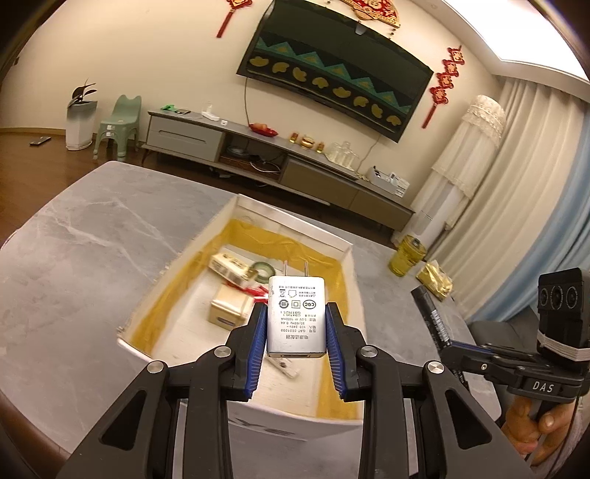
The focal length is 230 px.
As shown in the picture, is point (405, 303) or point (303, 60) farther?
point (303, 60)

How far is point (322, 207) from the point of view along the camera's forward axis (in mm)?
1969

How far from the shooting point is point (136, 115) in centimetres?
129.8

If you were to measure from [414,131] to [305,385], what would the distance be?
2.18 metres

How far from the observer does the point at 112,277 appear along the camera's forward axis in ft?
0.91

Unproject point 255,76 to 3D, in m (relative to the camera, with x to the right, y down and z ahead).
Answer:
(-0.290, -1.287, 1.302)

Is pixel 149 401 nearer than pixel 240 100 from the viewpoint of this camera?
Yes

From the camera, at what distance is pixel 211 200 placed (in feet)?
1.84

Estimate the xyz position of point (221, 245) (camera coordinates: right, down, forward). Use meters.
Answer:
(-0.135, -0.008, 0.404)

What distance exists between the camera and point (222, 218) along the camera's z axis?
13.20 inches

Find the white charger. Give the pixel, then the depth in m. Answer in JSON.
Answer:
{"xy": [296, 317], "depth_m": 0.112}

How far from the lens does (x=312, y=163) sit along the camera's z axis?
5.075 feet

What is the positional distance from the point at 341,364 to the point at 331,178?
163.1 centimetres

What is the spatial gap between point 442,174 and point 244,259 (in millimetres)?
1899

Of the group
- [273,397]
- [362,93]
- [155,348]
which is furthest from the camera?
[362,93]

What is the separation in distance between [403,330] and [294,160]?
1.35 meters

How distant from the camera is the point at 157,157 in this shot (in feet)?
5.27

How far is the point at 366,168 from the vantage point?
6.262ft

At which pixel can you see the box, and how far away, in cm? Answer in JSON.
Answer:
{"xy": [236, 221], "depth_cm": 40.3}
